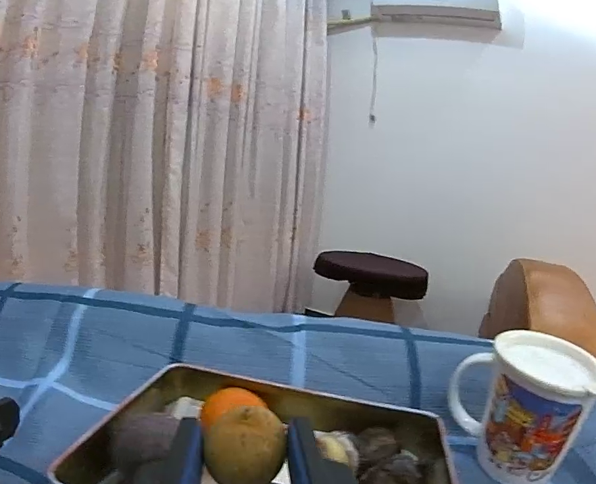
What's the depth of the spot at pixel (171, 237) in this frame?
Approximately 1528 mm.

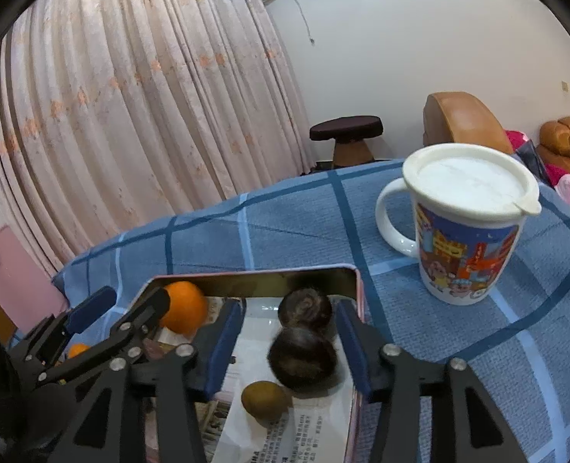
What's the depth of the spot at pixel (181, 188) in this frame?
Approximately 1293 mm.

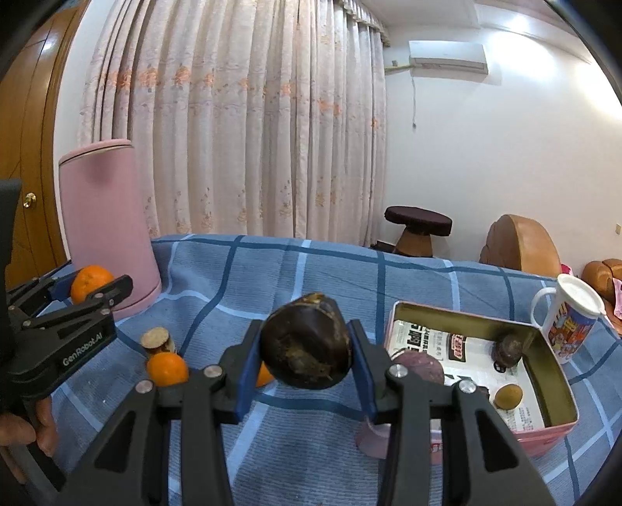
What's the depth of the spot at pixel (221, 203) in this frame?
Approximately 1138 mm.

